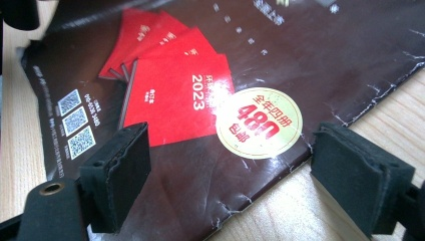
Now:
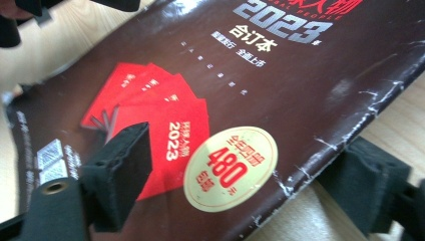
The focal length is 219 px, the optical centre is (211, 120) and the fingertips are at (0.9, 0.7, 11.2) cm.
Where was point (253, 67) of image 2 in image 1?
[271, 24]
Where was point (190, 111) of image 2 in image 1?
[212, 66]
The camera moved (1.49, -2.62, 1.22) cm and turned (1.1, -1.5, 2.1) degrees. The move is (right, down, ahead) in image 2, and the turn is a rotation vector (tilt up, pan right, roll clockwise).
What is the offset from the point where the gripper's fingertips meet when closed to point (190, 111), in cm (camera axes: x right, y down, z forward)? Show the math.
Match in image 1: (212, 66)
Lens distortion: small
Without the rotation = (212, 66) rotated by (-1.1, 1.5, -2.1) degrees = (216, 70)
Shift in y = 70 − 111 = -41 px
Pixels from centre = 70 − 120 = -50 px
Depth = (focal length × move down − pixels from centre × move ahead) ÷ shift = (219 × (-2.62) − (-50) × 1.22) ÷ (-41) = (-573.78 − (-61)) ÷ (-41) = -512.78 ÷ (-41) = 12.5 cm
Right of the camera = (x − centre x) × depth ÷ focal length = (190 − 211) × 12.5 ÷ 219 = -1.2 cm
Down from the camera = (y − centre y) × depth ÷ focal length = (111 − 120) × 12.5 ÷ 219 = -0.5 cm
Offset = (right, down, depth) − fingertips = (-1.2, -0.5, 12.5) − (0.9, 0.7, 11.2) = (-2.1, -1.2, 1.3) cm
If I closed now, would that point be between the fingertips? no
